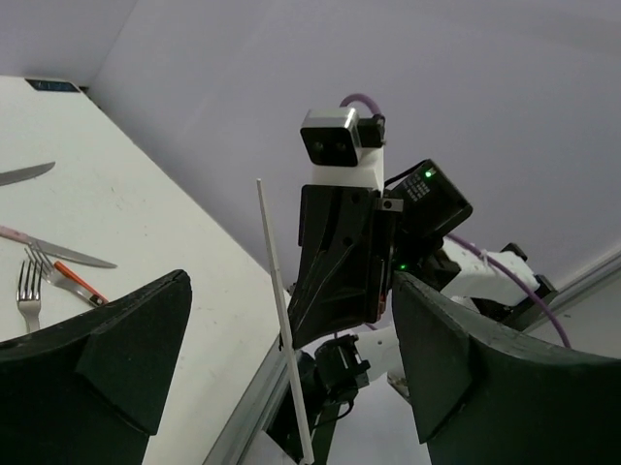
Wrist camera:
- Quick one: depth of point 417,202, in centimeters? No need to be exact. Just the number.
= 34
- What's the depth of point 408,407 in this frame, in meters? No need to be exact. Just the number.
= 0.87
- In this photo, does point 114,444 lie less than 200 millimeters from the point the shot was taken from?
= Yep
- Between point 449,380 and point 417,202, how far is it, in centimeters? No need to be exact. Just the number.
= 27
